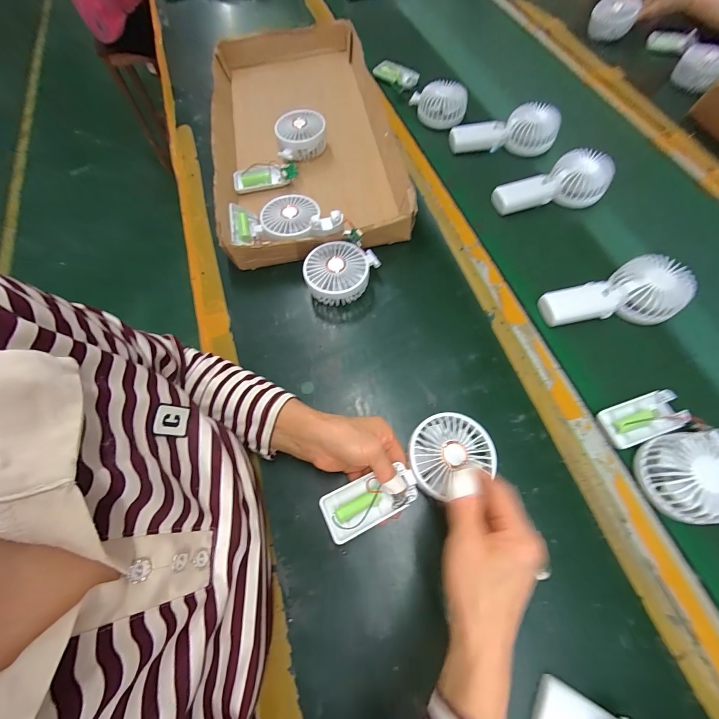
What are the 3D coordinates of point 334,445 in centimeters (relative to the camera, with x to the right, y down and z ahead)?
(-2.3, 8.0, 30.5)

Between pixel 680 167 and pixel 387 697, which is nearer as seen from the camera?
pixel 387 697

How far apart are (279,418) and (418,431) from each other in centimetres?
14.4

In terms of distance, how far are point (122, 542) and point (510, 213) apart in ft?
2.015

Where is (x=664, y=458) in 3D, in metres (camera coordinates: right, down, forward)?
(0.317, 0.103, 0.340)

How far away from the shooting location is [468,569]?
21.7cm

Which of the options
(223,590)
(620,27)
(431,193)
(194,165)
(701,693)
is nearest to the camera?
(223,590)

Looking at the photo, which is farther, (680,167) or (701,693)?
(680,167)

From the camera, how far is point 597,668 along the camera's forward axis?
0.295 m

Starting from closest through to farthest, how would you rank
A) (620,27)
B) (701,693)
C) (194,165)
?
(701,693) < (194,165) < (620,27)

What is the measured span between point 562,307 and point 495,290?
8.6 centimetres

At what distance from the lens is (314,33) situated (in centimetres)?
70.2

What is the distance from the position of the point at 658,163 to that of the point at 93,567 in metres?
0.898

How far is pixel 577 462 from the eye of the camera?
0.366 metres

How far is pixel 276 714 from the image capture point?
0.963 feet

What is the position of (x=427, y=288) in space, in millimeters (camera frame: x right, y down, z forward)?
(97, -101, 467)

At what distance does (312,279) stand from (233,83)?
62.5 cm

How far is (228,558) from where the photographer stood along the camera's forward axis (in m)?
0.244

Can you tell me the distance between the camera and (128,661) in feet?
0.545

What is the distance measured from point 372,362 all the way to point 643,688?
393mm

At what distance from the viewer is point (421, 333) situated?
441 mm

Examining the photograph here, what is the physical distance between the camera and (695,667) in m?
0.292

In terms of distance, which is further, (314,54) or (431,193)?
(314,54)
